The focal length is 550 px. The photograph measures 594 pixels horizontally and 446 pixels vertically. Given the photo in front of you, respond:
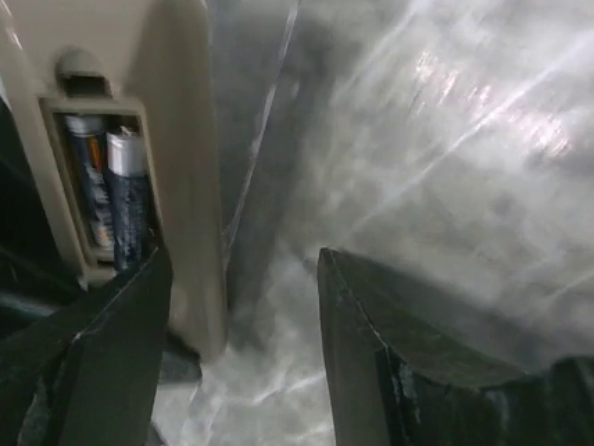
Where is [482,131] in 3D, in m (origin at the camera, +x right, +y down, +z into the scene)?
(0.038, -0.019, 0.113)

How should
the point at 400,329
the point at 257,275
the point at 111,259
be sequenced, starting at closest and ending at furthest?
the point at 400,329 < the point at 111,259 < the point at 257,275

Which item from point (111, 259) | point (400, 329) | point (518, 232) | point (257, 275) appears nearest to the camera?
point (400, 329)

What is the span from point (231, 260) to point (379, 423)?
0.122 meters

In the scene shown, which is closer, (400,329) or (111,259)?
(400,329)

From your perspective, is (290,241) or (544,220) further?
(290,241)

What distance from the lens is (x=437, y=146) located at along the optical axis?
12.1 cm

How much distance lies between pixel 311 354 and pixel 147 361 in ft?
0.207

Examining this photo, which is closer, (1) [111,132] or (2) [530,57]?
(2) [530,57]

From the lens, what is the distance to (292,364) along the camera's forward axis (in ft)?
0.580

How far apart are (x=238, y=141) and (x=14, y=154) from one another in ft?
0.229

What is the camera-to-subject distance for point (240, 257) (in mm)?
184

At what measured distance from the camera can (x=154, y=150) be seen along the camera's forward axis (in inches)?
4.86

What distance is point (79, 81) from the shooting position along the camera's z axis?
0.117 meters

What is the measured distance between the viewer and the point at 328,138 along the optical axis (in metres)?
0.144

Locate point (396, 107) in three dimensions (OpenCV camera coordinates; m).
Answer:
(0.023, -0.027, 0.126)

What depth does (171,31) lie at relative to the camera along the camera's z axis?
109 millimetres

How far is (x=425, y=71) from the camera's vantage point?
0.389 ft

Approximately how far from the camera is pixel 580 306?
0.352 ft

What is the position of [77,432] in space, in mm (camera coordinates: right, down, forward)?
(-31, 30, 77)

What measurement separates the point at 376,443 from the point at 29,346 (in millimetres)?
52

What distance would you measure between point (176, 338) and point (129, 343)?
6.5 centimetres
